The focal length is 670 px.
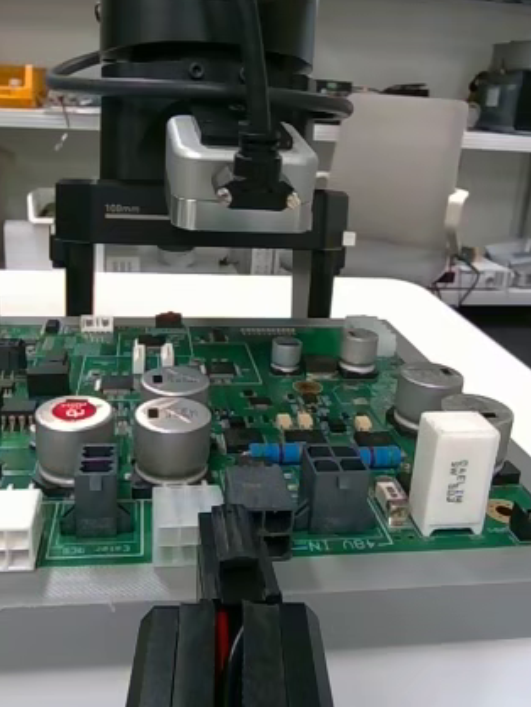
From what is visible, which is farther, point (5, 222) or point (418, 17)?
point (418, 17)

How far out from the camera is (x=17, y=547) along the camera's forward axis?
5.06 inches

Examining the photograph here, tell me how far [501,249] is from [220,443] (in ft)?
10.46

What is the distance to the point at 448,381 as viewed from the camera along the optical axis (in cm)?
19.1

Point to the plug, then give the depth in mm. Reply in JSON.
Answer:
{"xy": [235, 550], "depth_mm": 115}

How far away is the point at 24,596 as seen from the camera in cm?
12.3

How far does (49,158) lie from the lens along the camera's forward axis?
262.9 cm

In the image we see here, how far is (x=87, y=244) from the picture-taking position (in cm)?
24.7

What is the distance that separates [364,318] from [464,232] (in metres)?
3.14

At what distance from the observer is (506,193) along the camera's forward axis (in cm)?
318.4

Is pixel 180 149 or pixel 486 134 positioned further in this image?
pixel 486 134

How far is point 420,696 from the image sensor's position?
0.14 m

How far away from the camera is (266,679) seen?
92mm

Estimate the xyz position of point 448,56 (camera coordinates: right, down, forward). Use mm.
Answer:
(837, -1356, 2981)

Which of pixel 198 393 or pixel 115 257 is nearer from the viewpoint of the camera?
pixel 198 393

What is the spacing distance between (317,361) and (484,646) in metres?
0.11

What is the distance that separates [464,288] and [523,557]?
2.94 meters

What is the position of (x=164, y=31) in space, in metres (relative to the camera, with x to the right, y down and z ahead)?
(-0.034, -0.111, 0.221)
